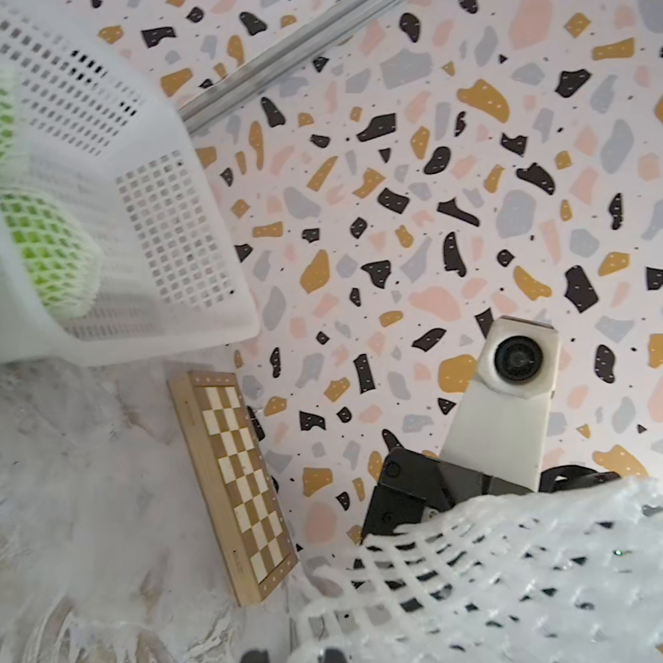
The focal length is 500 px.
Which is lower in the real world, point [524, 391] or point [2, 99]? point [2, 99]
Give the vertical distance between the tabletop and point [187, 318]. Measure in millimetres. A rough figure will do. about 42 millimeters
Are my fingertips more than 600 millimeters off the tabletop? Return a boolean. false
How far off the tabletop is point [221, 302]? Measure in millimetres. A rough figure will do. about 79 millimeters
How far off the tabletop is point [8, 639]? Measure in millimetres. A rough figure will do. about 0 millimeters
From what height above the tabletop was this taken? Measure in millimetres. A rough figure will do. about 279 millimeters
